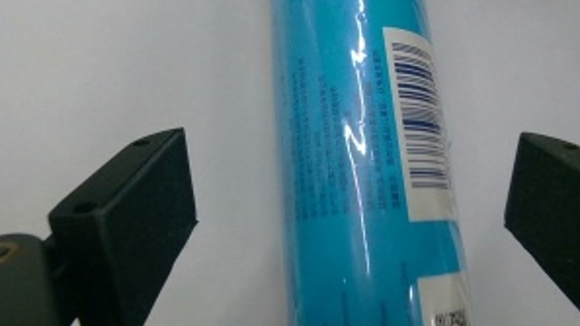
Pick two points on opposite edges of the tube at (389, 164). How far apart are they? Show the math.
Actual span ≈ 5.0 cm
Edge pixels: (286, 170), (448, 162)
Apparent span = √((448 - 286)² + (170 - 162)²) = 162 px
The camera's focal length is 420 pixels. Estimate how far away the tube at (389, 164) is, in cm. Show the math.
Distance = focal length × actual span / apparent span = 420 × 5.0 / 162 = 13.0 cm
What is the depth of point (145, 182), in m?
0.080
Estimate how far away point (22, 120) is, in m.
0.189
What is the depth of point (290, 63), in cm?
14.0
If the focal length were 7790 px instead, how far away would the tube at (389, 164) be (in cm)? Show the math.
Distance = focal length × actual span / apparent span = 7790 × 5.0 / 162 = 240.4 cm
